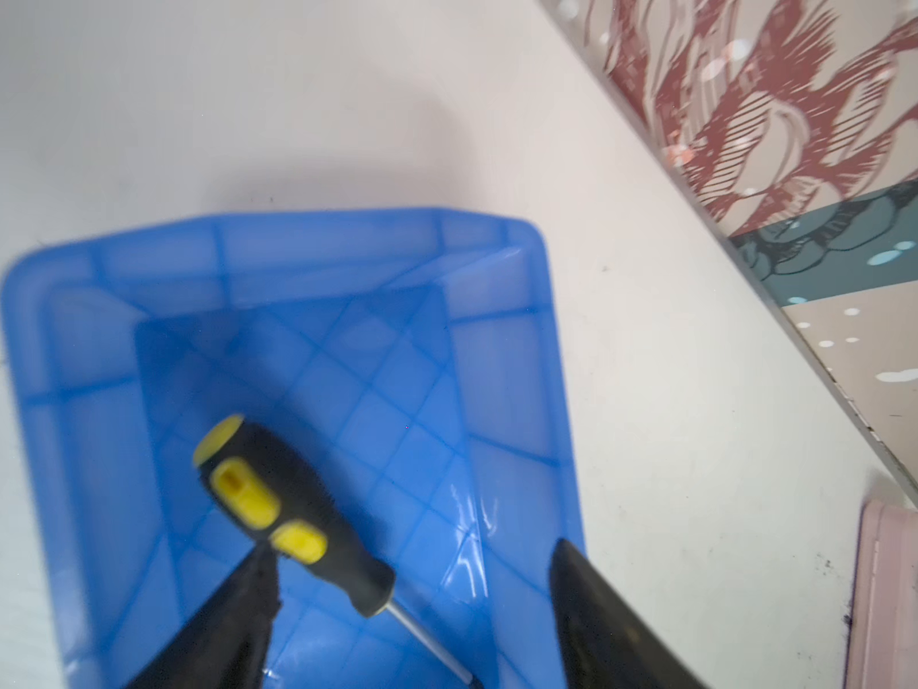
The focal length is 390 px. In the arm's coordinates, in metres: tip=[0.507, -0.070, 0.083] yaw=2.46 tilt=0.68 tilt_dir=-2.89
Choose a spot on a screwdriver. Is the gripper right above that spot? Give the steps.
Screwdriver: at (258, 477)
Spot straight below the gripper: (336, 486)
Offset right in the picture ~ -0.031 m
Offset up in the picture ~ 0.012 m
Picture right, in the arm's axes = (cos(yaw), sin(yaw)) = (cos(2.46), sin(2.46)) = (-0.777, 0.630)
Picture up, in the arm's axes = (-sin(yaw), cos(yaw)) = (-0.630, -0.777)
Move = offset right * picture right + offset up * picture up = -0.031 * (-0.777, 0.630) + 0.012 * (-0.630, -0.777) = (0.017, -0.029) m
Goal = tip + move = (0.507, -0.070) + (0.017, -0.029) = (0.524, -0.099) m
Length of the move = sqrt(0.017**2 + (-0.029)**2) = 0.034 m
Lined up (within 0.02 m)? 0.034 >= 0.02, so no
